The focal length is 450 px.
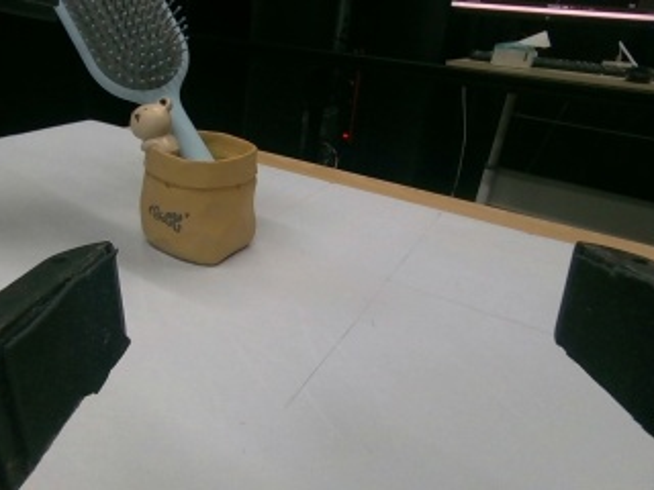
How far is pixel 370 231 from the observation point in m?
0.385

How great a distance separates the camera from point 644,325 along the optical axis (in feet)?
0.236

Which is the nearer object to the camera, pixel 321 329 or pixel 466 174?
pixel 321 329

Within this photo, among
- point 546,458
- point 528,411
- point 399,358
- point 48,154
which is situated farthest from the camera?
point 48,154

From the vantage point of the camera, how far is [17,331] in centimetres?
5.4

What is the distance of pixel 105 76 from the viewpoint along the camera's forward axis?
28.3cm

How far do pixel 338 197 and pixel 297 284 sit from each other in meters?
0.171

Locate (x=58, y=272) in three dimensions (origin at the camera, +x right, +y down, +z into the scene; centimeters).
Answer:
(-4.3, 0.4, 6.8)

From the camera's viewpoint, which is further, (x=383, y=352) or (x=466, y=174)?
(x=466, y=174)

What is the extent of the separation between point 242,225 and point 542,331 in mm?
206

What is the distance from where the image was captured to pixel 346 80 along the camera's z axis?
2.002m

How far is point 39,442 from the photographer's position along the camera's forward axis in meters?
0.058

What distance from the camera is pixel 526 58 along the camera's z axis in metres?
1.154

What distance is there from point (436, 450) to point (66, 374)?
17.1 centimetres

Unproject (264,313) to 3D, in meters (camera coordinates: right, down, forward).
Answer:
(-0.038, 0.041, 0.267)

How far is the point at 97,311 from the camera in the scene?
0.240 feet

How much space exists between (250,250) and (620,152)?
154.9cm
